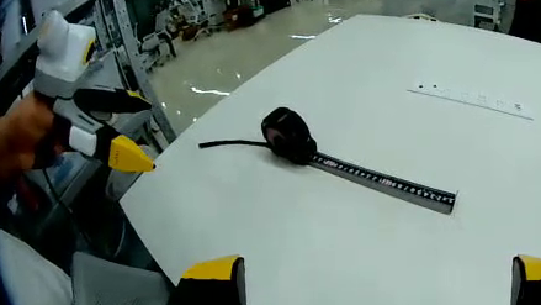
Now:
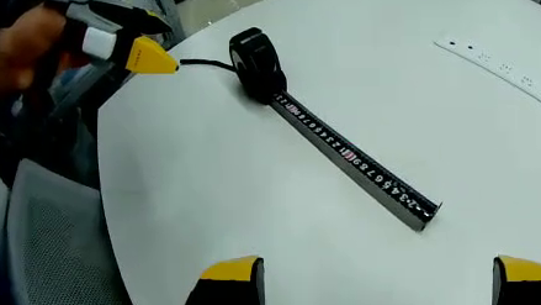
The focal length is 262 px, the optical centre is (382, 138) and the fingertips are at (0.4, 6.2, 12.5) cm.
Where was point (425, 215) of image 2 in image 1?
[450, 202]
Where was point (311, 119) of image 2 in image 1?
[348, 166]
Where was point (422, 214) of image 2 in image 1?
[448, 201]
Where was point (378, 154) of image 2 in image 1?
[405, 175]
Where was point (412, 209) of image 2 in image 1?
[441, 201]
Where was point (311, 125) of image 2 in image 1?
[350, 170]
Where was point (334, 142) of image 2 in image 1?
[372, 177]
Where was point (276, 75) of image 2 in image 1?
[310, 142]
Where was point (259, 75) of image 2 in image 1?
[298, 144]
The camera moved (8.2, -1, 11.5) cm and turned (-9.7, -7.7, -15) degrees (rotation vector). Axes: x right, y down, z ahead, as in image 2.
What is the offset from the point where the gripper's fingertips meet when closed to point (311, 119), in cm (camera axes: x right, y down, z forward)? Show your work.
Match in image 1: (348, 166)
Lens distortion: small
With the camera's turn undone = (348, 166) rotated by (9.7, 7.7, 15) degrees = (383, 117)
Disparity in x = 383 - 311 = 72 px
Pixels from centre = 383 - 382 = 1 px
Depth = (focal length * move right - pixels from centre * move ahead) / disparity = (262 * 8.2 - 1 * 11.5) / 72 = (2148.4 - 11.5) / 72 = 2136.9 / 72 = 29.7 cm
Right of the camera: about -8.3 cm
Down from the camera: about -2.2 cm
From the fingertips = (right, down, depth) - fingertips = (-8.3, -2.2, 29.7) - (0.4, 6.2, 12.5) = (-8.7, -8.4, 17.2) cm
Between the fingers? no
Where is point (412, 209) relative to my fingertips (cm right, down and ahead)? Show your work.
Match in image 1: (441, 201)
Lens distortion: small
With the camera's turn undone = (441, 201) rotated by (9.7, 7.7, 15) degrees = (464, 175)
Disparity in x = 464 - 412 = 52 px
Pixels from centre = 464 - 382 = 82 px
Depth = (focal length * move right - pixels from centre * move ahead) / disparity = (262 * 8.2 - 82 * 11.5) / 52 = (2148.4 - 943) / 52 = 1205.4 / 52 = 23.2 cm
Right of the camera: about 2.7 cm
Down from the camera: about 6.5 cm
From the fingertips = (right, down, depth) - fingertips = (2.7, 6.5, 23.2) - (0.4, 6.2, 12.5) = (2.3, 0.3, 10.7) cm
Between the fingers? no
